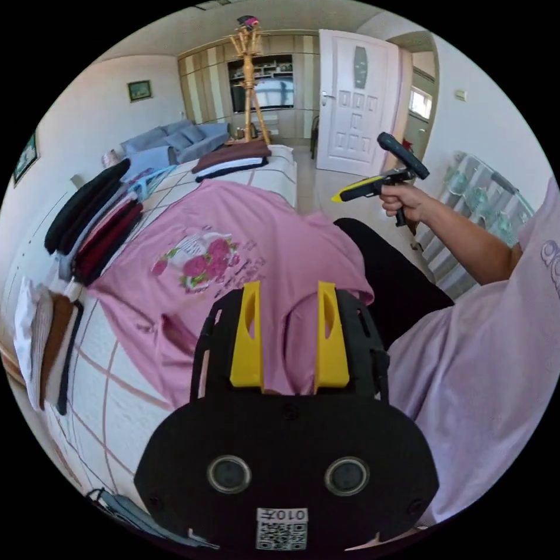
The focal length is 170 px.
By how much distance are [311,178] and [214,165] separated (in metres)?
1.654

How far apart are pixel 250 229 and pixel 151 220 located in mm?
424

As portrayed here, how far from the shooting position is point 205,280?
298 millimetres

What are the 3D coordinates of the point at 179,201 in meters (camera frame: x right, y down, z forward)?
(-0.361, -0.285, 0.495)

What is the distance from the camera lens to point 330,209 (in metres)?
1.474

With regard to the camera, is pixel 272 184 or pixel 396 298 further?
pixel 272 184

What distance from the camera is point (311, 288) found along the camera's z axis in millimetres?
306

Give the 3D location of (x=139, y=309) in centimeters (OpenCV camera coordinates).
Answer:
(-29.1, 5.8, 26.8)

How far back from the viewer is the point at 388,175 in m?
0.258

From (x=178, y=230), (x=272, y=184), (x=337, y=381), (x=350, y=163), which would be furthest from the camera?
(x=350, y=163)

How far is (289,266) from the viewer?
333 mm

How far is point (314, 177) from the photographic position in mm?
1850

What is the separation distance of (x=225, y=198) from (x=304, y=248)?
0.308 m

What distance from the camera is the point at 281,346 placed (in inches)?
9.70

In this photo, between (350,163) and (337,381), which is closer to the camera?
(337,381)

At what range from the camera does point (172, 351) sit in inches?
8.78

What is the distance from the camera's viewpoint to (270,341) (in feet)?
0.813

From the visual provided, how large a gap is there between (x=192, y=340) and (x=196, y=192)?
1.717 feet

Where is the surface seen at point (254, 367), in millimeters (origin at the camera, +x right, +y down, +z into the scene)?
(-11, 38, 66)

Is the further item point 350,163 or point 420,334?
point 350,163

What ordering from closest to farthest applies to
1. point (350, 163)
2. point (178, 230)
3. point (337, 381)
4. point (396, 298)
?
1. point (337, 381)
2. point (396, 298)
3. point (178, 230)
4. point (350, 163)

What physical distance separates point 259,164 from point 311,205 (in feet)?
3.368

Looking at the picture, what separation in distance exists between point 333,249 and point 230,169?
0.563m
